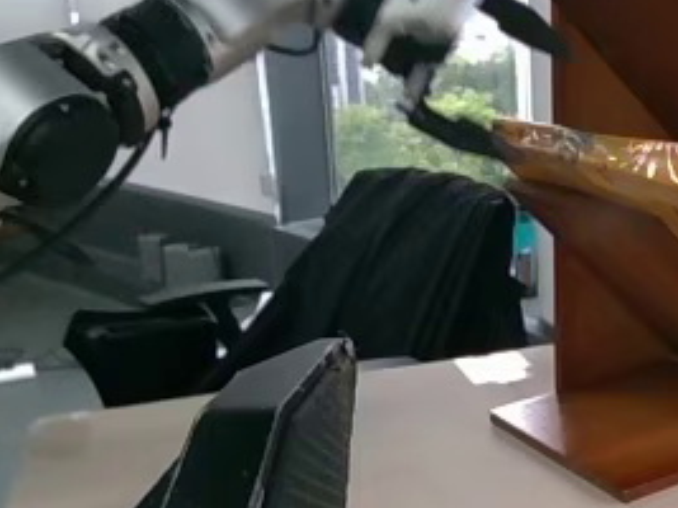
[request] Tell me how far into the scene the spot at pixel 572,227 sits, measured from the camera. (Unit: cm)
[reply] About 68.8cm.
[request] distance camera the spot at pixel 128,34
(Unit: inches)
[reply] About 20.7in.
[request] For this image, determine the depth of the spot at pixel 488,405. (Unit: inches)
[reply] About 29.7in.
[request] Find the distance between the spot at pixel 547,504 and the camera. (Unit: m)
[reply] About 0.598m.
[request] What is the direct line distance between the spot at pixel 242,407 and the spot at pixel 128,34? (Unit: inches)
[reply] About 18.6in.
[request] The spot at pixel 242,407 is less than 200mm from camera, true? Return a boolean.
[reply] True
